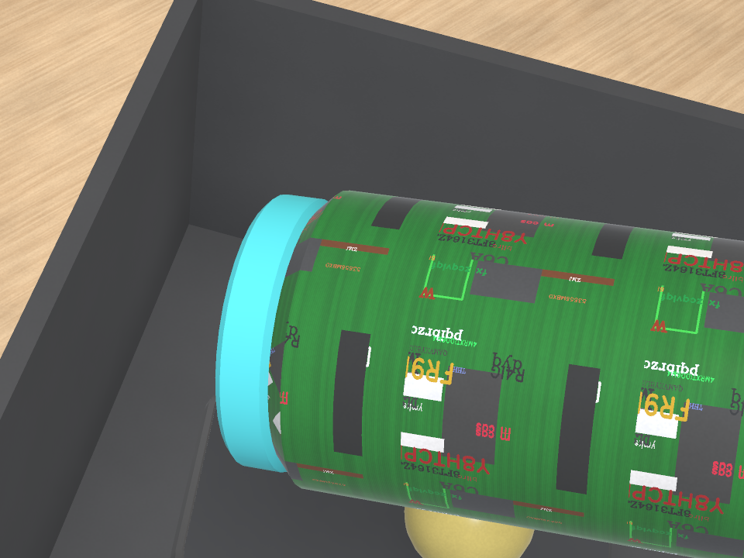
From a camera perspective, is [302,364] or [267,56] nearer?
[302,364]

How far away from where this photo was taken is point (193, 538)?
467 mm

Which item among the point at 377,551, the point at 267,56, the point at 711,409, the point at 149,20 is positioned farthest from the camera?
the point at 149,20

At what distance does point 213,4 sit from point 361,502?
16.4 cm

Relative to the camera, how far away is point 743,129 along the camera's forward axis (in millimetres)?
500

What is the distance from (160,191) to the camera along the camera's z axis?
0.53 m

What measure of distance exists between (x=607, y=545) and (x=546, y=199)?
11.6 cm

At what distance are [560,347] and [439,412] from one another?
3.5 centimetres

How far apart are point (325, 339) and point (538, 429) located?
5.9 centimetres

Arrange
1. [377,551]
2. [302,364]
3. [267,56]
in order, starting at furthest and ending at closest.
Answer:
[267,56], [377,551], [302,364]

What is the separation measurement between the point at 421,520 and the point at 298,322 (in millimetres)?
90

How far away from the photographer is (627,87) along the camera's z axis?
1.655 ft

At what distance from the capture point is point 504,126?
523 mm

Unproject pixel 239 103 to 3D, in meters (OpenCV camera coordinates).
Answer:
(-0.045, -0.059, 0.544)

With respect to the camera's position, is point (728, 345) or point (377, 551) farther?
point (377, 551)

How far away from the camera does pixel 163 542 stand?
20.36 inches

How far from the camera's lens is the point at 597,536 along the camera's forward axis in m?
0.42

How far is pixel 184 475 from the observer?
1.750 ft

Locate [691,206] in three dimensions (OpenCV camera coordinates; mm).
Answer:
(105, -24, 530)

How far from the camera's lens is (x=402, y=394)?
408 millimetres

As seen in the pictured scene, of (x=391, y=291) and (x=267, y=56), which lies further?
(x=267, y=56)

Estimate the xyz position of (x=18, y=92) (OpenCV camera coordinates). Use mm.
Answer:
(-139, -73, 632)

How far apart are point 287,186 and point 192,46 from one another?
0.07 m
